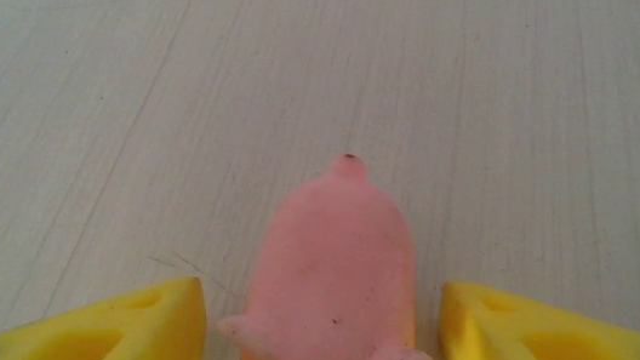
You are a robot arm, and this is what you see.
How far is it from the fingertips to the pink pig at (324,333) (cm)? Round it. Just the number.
2
